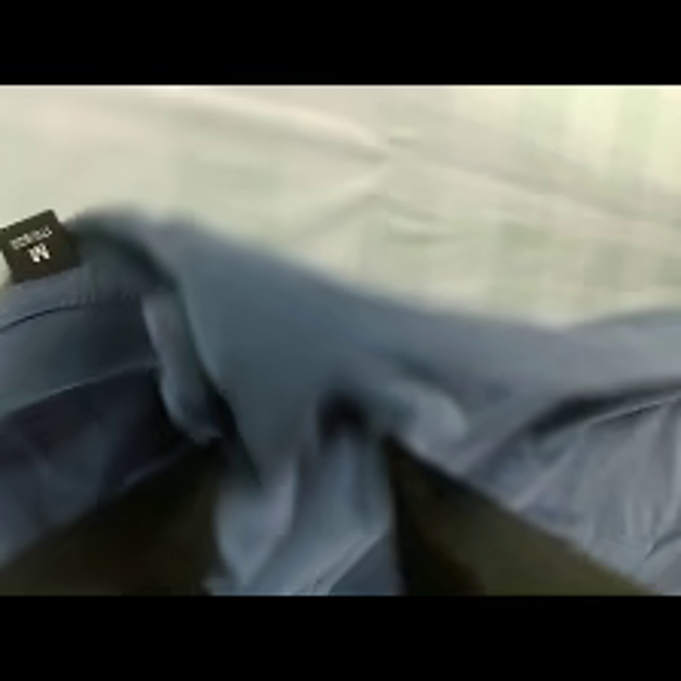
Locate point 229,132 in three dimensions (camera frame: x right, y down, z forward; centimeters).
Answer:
(-2.7, -6.8, 22.5)

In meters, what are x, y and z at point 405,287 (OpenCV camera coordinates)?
(0.034, -0.025, 0.285)

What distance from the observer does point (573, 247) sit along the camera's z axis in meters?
0.349

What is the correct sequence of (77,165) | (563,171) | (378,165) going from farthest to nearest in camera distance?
1. (563,171)
2. (378,165)
3. (77,165)

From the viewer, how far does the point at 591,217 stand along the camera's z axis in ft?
1.159

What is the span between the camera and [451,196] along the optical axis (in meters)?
0.291

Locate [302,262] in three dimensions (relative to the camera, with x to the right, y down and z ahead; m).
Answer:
(-0.005, -0.031, 0.251)

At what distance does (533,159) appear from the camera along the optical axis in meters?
0.318

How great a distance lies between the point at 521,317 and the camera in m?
0.334

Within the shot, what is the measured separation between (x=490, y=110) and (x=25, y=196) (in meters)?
0.188

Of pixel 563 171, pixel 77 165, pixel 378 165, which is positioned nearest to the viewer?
pixel 77 165

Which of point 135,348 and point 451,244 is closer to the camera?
point 135,348

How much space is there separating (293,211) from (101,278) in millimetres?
72

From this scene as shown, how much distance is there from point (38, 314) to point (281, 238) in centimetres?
8.4

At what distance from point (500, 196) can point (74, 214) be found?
18.2 cm

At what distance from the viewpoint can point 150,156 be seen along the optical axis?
0.210m

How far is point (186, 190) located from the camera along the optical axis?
0.220 m

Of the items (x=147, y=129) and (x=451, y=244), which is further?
(x=451, y=244)

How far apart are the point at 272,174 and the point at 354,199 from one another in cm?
3.6

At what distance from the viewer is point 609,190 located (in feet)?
1.176

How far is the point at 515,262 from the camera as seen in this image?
324 millimetres

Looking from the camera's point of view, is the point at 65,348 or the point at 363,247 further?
the point at 363,247

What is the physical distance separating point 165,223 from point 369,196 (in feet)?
0.268
